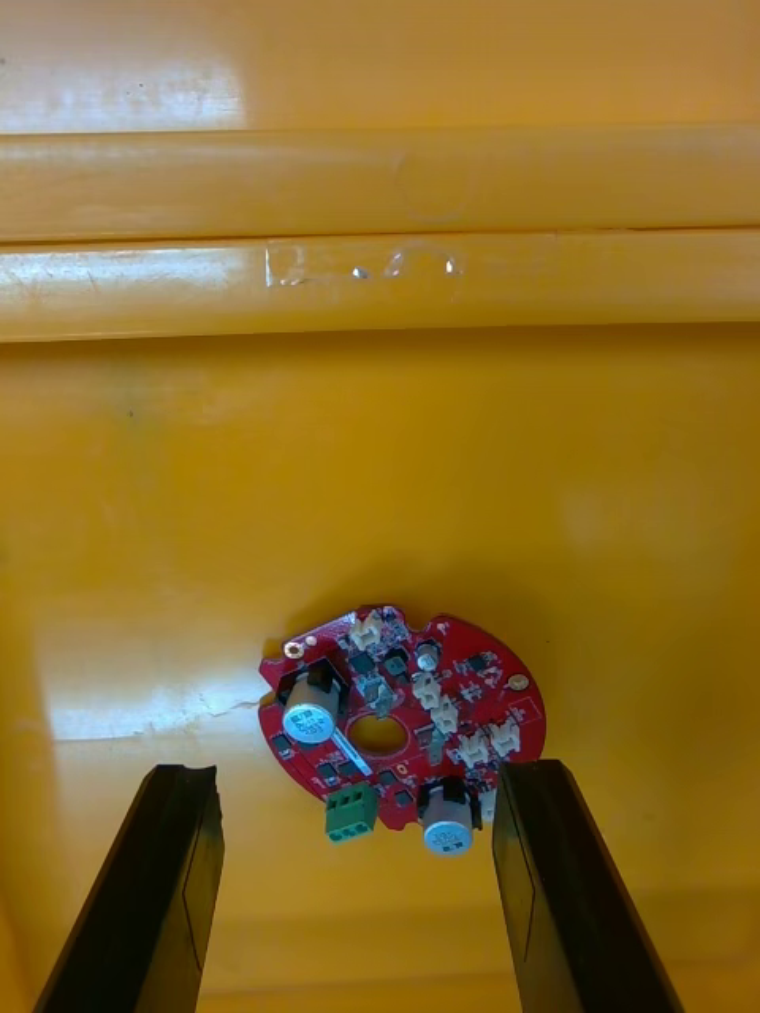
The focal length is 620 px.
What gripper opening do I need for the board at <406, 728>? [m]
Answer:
That'd be about 0.09 meters.
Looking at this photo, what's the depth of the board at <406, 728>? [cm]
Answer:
Roughly 20 centimeters.
